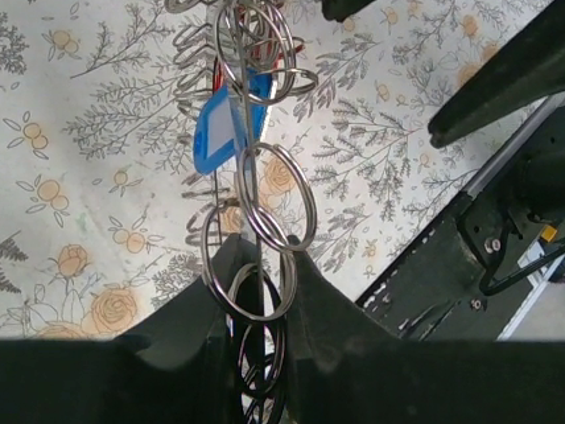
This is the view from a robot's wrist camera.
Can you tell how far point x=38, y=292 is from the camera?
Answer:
roughly 11.8 in
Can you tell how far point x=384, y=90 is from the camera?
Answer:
roughly 16.7 in
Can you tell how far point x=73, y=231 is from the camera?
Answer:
roughly 12.2 in
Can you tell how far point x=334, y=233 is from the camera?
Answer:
roughly 15.6 in
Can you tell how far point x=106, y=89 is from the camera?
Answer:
roughly 12.6 in
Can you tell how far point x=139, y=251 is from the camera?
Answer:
roughly 12.9 in
